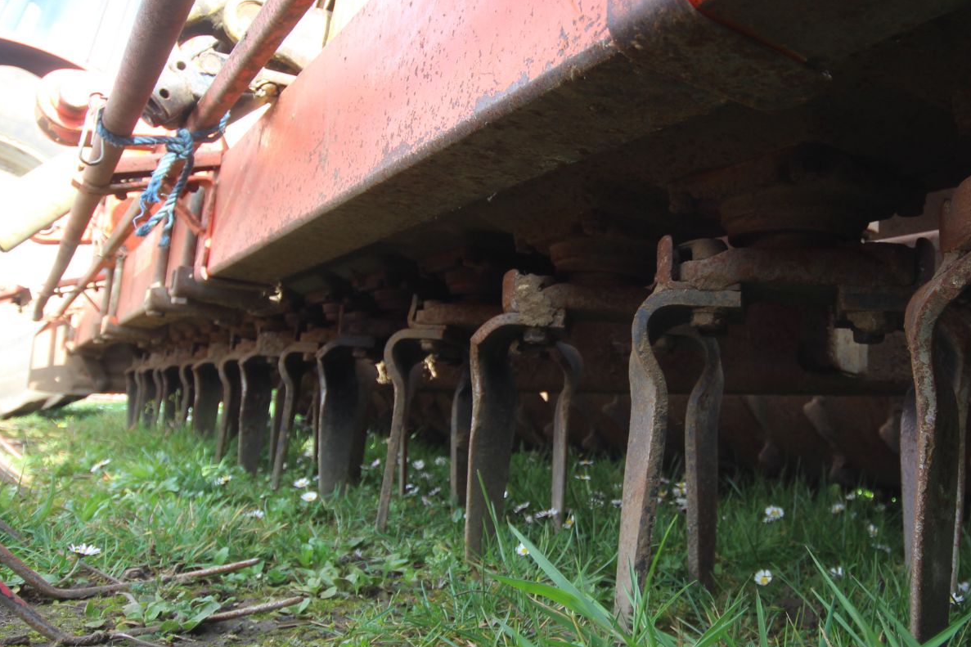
the rusted metal bracket at (655, 435) distance from pixel (860, 361) (millimetres) ... 368
direct distance pixel (788, 268)–pixel (842, 164) (millimetres) ... 100
larger camera distance the rusted metal bracket at (655, 435) or pixel (860, 361) ... pixel (860, 361)
depth reading for pixel (842, 164) (millimetres) ... 957
depth of pixel (788, 268) (millimetres) ... 967
pixel (794, 201) camera range (millimetres) ... 967
